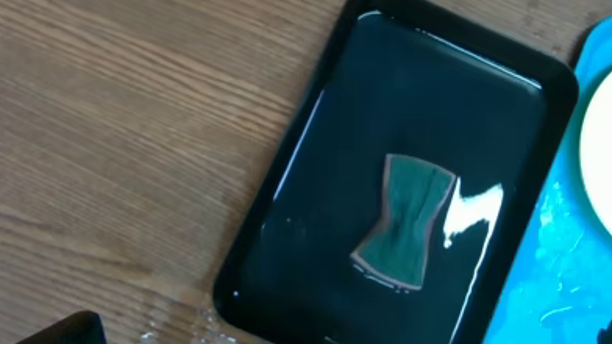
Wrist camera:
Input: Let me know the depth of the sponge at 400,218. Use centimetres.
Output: 38.8 cm
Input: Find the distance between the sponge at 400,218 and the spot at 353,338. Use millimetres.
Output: 97 mm
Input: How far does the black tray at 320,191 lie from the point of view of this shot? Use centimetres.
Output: 39.4 cm
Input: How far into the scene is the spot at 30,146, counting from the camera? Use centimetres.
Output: 41.3 cm
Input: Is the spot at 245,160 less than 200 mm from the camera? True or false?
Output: false
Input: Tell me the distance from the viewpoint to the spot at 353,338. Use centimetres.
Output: 38.1 cm
